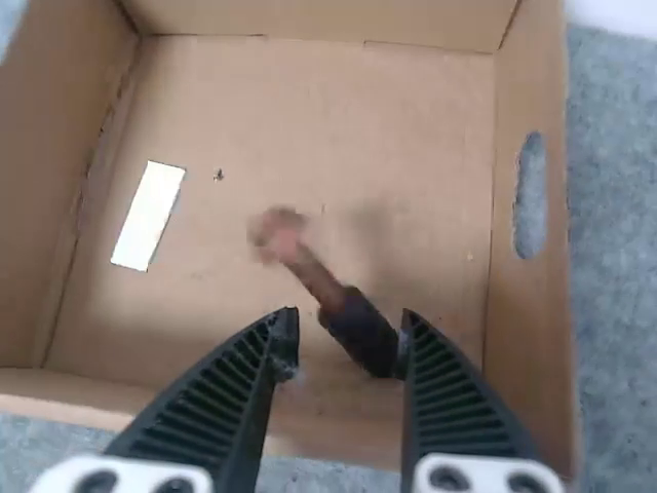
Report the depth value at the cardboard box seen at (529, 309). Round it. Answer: about 15 centimetres
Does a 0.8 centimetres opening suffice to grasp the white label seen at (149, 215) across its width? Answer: no
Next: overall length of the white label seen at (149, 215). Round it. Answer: about 5 centimetres
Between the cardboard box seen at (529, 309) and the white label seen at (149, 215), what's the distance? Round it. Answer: about 16 centimetres
